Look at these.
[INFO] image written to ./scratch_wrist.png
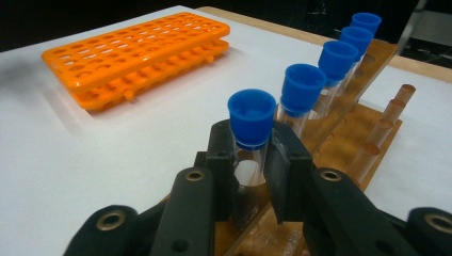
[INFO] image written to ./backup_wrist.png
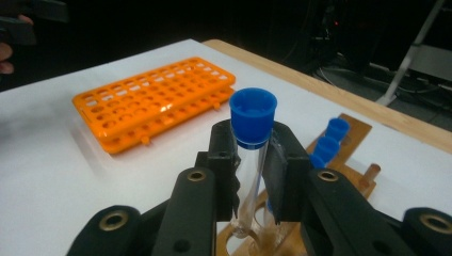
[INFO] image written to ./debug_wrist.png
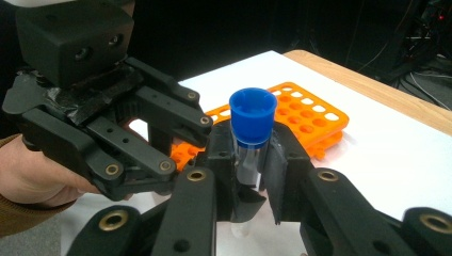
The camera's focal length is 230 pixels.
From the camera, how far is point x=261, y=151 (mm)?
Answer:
81 mm
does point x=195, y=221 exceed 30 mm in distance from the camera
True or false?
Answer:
true
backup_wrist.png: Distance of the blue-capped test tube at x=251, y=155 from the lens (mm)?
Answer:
78 mm
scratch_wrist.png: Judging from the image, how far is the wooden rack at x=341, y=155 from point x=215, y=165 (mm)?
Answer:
167 mm
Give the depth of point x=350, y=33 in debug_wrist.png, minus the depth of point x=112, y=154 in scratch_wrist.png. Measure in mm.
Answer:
1155 mm
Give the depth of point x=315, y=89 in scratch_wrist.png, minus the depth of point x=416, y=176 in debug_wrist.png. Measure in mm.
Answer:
-195 mm
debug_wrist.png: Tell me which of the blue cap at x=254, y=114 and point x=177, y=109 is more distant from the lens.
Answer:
point x=177, y=109
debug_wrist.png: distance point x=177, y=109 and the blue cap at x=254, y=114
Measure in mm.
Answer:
84 mm
